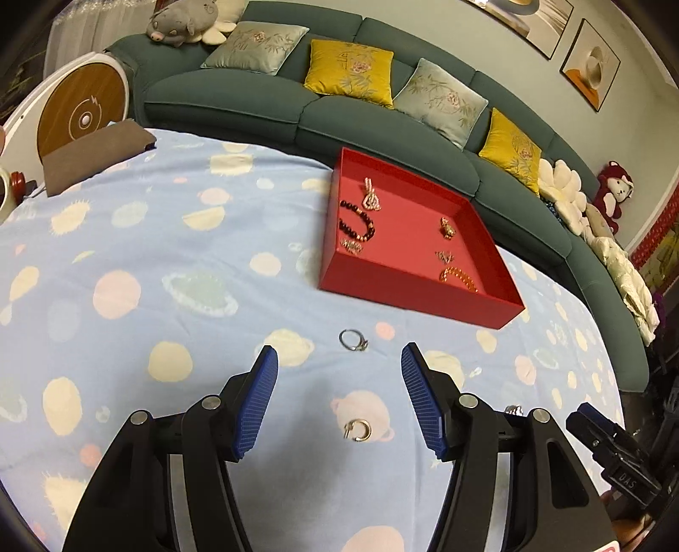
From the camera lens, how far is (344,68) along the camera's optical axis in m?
0.881

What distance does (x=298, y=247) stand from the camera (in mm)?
265

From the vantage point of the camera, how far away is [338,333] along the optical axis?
0.716ft

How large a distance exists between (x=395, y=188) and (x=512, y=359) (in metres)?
0.310

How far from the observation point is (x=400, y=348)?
0.749 ft

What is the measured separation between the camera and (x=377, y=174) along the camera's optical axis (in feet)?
1.267

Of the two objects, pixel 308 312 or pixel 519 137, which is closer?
pixel 308 312

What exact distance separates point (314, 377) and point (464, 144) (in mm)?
1329

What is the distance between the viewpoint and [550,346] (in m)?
0.318

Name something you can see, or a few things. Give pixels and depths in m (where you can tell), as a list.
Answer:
- red tray (407, 292): 0.237 m
- gold hoop earring (357, 429)
- blue planet-print cloth (169, 254): 0.203 m
- silver ring (353, 339)
- orange bead bracelet (459, 275)
- dark bead bracelet (357, 223)

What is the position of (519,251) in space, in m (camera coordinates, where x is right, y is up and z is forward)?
(0.857, 0.164, 1.046)

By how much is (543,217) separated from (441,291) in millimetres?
1140

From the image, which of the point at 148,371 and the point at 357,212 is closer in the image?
the point at 148,371

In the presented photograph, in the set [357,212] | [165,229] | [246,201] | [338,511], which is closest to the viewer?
[338,511]

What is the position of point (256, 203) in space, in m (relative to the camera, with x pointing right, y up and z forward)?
(-0.097, 0.094, 0.282)

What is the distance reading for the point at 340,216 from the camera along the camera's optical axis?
32.0cm

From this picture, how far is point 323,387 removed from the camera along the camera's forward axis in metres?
0.183

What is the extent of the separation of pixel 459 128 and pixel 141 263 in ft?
4.373
